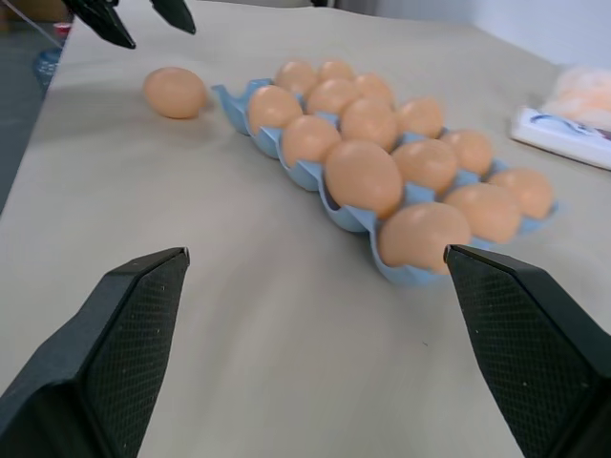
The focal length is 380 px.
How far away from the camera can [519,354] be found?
71 millimetres

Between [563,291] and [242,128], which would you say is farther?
[242,128]

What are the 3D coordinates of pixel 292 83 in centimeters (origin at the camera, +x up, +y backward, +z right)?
(12.2, -31.6, -0.7)

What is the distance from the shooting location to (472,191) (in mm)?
230

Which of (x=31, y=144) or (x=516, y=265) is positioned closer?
(x=516, y=265)

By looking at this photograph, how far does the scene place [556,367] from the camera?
62mm

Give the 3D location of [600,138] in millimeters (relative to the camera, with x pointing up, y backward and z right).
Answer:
(88, -368, 297)

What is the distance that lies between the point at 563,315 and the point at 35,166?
0.992 feet

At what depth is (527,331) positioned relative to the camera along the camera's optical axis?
0.226ft

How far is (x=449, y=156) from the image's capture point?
24.2 cm

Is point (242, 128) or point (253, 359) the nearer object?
point (253, 359)

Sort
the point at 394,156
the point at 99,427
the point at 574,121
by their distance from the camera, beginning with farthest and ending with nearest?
the point at 574,121 > the point at 394,156 > the point at 99,427

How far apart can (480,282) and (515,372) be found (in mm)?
21

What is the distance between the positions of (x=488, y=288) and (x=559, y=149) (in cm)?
38.1

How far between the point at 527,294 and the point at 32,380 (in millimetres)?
83

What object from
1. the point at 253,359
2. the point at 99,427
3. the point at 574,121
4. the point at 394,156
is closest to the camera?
the point at 99,427

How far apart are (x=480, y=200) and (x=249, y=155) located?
0.584 ft

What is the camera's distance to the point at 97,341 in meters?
0.059

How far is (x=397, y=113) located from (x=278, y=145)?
110 millimetres

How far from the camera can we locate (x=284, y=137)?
248mm

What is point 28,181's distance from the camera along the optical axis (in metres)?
0.242

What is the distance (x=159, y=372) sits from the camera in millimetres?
81

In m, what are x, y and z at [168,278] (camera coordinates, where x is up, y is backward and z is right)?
(-0.012, -0.089, -0.031)
